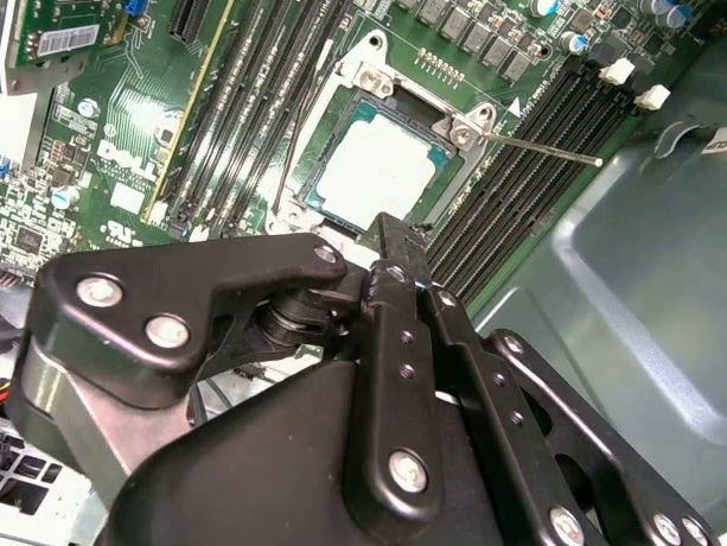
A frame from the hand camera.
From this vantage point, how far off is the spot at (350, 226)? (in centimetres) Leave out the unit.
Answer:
22.3
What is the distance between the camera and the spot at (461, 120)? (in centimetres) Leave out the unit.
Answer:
20.0
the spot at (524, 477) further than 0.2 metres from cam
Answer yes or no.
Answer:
No
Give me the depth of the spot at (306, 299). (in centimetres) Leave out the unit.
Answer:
10.7
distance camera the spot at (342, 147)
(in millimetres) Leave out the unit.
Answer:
200
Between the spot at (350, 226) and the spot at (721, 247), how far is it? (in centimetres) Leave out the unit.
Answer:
14.3
